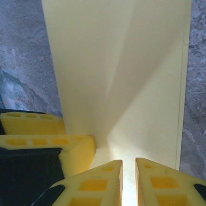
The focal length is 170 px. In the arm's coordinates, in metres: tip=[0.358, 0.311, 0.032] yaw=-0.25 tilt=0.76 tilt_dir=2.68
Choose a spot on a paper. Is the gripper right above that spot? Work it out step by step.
Paper: at (118, 64)
Spot straight below the gripper: (144, 155)
Gap right in the image ≈ -0.017 m
Gap up in the image ≈ 0.054 m
Image right, in the arm's axes = (cos(yaw), sin(yaw)) = (cos(-0.25), sin(-0.25)) = (0.969, -0.247)
Image up, in the arm's axes = (-sin(yaw), cos(yaw)) = (0.247, 0.969)
Move = gap right * image right + gap up * image up = -0.017 * (0.969, -0.247) + 0.054 * (0.247, 0.969) = (-0.003, 0.057) m
Goal = tip + move = (0.358, 0.311) + (-0.003, 0.057) = (0.355, 0.368) m
Distance to move = sqrt((-0.003)^2 + 0.057^2) = 0.057 m
Lined up (within 0.02 m)? 0.057 >= 0.02, so no
